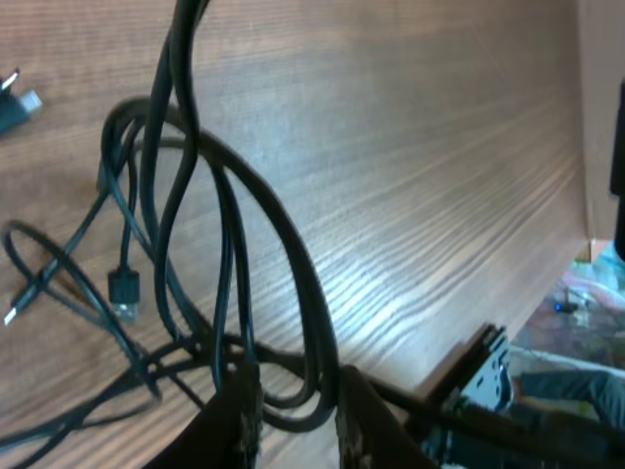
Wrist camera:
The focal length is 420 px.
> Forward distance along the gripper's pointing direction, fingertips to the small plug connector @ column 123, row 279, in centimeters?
11.8 cm.
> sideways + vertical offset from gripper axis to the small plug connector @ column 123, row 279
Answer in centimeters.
Shift 9.5 cm to the left and 4.6 cm down.
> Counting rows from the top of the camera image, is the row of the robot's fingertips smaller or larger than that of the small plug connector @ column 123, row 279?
The row number is larger for the robot's fingertips.
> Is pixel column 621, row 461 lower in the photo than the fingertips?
Yes.
